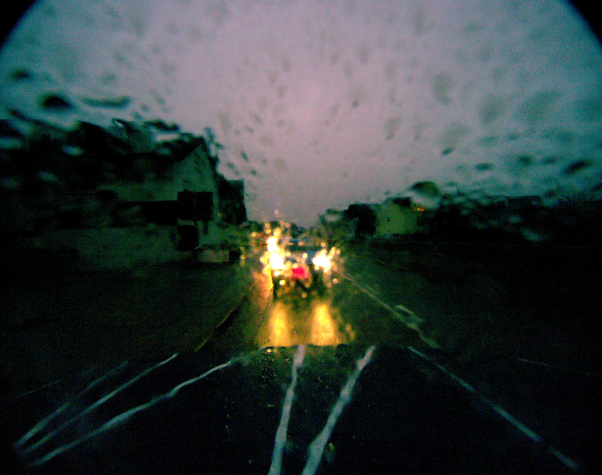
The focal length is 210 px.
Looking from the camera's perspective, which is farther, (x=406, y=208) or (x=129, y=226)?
(x=406, y=208)

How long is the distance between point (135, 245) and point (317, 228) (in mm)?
58426

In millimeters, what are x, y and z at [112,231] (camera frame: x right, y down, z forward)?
(-9724, -416, 10832)

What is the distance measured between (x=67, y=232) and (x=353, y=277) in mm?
14139

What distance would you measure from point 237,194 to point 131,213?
897 inches

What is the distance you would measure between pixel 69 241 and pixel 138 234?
3.22 metres

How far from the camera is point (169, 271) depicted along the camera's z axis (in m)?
10.2

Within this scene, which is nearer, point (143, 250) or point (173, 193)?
point (143, 250)

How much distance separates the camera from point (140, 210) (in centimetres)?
1249

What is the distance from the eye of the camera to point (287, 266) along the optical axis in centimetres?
633

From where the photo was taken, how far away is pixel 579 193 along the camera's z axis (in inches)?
460

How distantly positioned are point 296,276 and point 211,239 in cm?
1731

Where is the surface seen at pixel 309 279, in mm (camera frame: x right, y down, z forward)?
(227, 1197, 6323)

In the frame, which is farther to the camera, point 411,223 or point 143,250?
point 411,223

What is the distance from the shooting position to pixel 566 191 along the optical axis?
12654 mm

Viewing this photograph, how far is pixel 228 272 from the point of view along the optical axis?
10.3m

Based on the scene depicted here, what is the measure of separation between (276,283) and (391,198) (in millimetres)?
42828

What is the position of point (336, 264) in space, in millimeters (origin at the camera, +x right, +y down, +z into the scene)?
(2029, 1434, 12557)

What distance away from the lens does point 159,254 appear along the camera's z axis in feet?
36.6

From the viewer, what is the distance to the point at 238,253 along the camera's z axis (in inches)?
856

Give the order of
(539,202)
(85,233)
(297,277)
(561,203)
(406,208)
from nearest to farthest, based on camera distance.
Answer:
(297,277) < (85,233) < (561,203) < (406,208) < (539,202)

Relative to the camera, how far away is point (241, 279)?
8.66 metres

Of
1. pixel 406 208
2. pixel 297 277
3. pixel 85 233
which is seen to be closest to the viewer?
pixel 297 277
